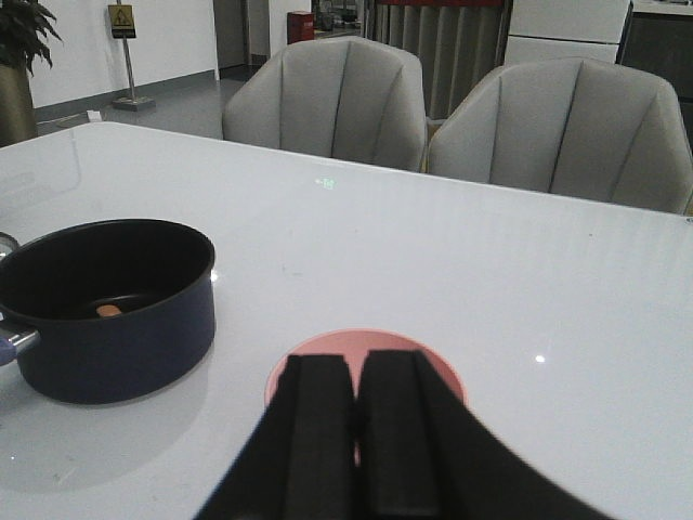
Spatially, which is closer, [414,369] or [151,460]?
[414,369]

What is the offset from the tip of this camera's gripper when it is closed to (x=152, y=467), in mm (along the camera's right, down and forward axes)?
(-133, 118, 250)

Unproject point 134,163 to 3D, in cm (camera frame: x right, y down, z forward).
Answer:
(-35.7, -14.5, 91.7)

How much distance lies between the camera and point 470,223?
0.742 m

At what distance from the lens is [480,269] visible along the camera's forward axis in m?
0.627

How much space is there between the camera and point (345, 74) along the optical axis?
1.241m

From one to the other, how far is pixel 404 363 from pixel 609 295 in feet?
1.817

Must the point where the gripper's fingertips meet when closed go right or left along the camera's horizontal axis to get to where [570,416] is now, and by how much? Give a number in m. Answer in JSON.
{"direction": "right", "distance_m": 0.175}

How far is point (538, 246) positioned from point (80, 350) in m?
0.535

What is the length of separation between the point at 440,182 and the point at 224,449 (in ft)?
2.007

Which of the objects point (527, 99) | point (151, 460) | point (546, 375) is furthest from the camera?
point (527, 99)

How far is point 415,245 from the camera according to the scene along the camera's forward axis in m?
0.676

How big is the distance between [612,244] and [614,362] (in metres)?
0.260

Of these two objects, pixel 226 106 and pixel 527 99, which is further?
pixel 226 106

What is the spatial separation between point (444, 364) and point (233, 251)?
336mm

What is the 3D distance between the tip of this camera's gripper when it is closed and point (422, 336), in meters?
0.402

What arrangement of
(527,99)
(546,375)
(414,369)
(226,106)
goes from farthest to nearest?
(226,106), (527,99), (546,375), (414,369)

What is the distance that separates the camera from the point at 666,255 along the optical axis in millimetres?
672

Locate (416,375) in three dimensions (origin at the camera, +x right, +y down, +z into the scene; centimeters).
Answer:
(1.4, 2.4, 10.0)

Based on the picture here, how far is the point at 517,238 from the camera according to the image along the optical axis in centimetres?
70.4

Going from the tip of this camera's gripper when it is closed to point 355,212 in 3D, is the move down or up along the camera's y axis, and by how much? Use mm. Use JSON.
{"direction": "up", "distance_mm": 82}

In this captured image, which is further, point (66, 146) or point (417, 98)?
point (417, 98)

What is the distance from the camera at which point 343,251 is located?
0.655m

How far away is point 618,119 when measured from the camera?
1.018 meters

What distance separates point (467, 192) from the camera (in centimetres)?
84.7

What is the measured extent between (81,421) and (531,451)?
332 mm

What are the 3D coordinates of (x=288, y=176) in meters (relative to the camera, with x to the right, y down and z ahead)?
(-0.091, -0.119, 0.887)
